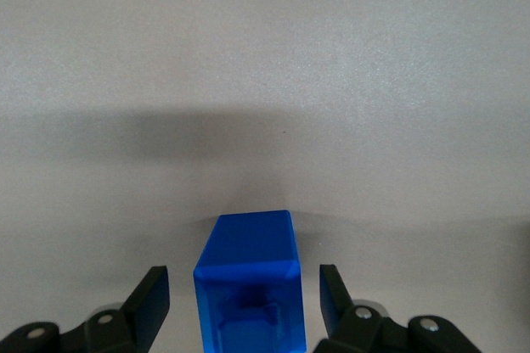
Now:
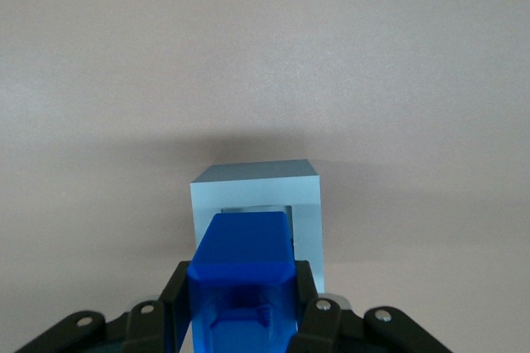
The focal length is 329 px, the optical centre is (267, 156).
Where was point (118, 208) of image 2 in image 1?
[403, 276]
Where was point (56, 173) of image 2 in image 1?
[318, 222]
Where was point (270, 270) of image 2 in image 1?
moved
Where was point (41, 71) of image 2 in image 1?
[320, 67]
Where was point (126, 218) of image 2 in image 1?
[411, 290]
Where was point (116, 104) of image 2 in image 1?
[429, 125]
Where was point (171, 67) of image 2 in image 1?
[524, 73]
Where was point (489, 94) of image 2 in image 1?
out of view
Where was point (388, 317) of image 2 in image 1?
on the gripper
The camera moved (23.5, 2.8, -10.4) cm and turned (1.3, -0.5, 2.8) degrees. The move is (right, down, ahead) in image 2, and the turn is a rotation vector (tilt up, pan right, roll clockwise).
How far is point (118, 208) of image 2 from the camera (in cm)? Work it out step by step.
Same point in image 1: (403, 276)
Lens distortion: small
With the camera's turn undone = (403, 276) rotated by (-1.3, 0.5, -2.8) degrees = (413, 278)
Shift in x = 413 - 118 = 295 px
Pixels from centre = 413 - 267 = 146 px
Depth = (focal length * move right - pixels from centre * move ahead) / shift = (329 * 23.5 - 146 * (-10.4)) / 295 = (7731.5 - (-1518.4)) / 295 = 9249.9 / 295 = 31.4 cm
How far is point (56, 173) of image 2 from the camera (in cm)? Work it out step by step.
Same point in image 1: (318, 222)
Lens distortion: small
With the camera's turn undone = (318, 222) rotated by (-1.3, 0.5, -2.8) degrees = (325, 227)
Shift in x = 325 - 56 = 269 px
Pixels from centre = 325 - 267 = 58 px
Depth = (focal length * move right - pixels from centre * move ahead) / shift = (329 * 23.5 - 58 * (-10.4)) / 269 = (7731.5 - (-603.2)) / 269 = 8334.7 / 269 = 31.0 cm
